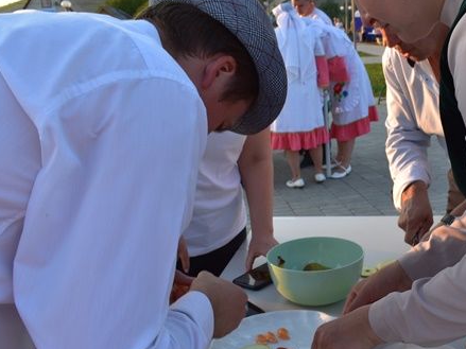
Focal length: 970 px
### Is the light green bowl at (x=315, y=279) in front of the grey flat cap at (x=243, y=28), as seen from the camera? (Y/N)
N.

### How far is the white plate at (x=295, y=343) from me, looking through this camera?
187.5 centimetres.

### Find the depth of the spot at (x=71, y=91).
123.8 centimetres.

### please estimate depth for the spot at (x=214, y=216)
249.8 centimetres.

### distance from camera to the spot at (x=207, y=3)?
152.5 centimetres.

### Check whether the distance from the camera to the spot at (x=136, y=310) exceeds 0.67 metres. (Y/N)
Y.

